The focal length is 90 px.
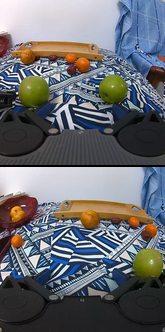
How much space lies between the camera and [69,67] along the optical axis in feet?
0.791

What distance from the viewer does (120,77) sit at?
6.93 inches

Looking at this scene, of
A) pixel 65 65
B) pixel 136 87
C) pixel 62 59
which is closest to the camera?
pixel 136 87

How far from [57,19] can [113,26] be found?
0.440 metres

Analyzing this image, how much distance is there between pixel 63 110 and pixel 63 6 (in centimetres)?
73.4

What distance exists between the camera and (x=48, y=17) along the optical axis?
1.852ft

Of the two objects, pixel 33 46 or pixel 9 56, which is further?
pixel 33 46

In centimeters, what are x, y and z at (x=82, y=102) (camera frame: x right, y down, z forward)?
(0.0, 3.6, 16.9)

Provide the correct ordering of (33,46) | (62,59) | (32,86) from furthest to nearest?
(33,46) → (62,59) → (32,86)

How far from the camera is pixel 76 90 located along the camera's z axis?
0.200 m

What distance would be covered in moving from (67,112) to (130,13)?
73.1 cm

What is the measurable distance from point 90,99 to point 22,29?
2.651ft

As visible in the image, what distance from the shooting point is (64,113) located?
12.9 centimetres

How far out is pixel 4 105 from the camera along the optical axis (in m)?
0.107

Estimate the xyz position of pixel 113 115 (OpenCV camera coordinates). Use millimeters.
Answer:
(49, 52, 136)

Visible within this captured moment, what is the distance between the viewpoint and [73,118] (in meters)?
0.123

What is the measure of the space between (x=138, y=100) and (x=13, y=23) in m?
0.964

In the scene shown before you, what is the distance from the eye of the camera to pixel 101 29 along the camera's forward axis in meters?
0.657

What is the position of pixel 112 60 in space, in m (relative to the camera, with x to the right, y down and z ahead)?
(0.137, -0.101, 0.412)

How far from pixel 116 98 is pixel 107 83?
3.1cm

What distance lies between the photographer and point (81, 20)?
23.98 inches

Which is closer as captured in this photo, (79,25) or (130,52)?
(130,52)

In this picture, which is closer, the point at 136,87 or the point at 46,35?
the point at 136,87
